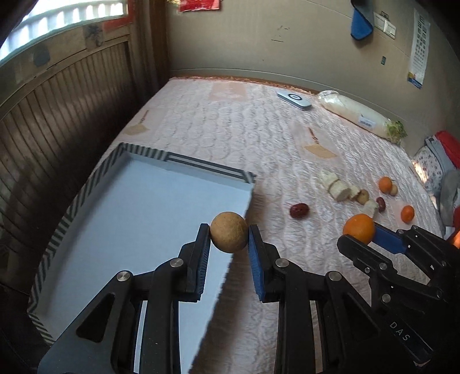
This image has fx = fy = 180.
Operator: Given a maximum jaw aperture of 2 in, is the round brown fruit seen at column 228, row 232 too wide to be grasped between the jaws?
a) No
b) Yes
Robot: a
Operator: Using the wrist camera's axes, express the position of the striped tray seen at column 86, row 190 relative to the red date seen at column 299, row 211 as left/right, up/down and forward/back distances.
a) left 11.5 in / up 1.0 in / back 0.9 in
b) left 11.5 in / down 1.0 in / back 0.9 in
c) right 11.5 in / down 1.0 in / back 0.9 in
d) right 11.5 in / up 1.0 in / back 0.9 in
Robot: a
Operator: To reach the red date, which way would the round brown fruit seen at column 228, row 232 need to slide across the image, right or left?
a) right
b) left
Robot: a
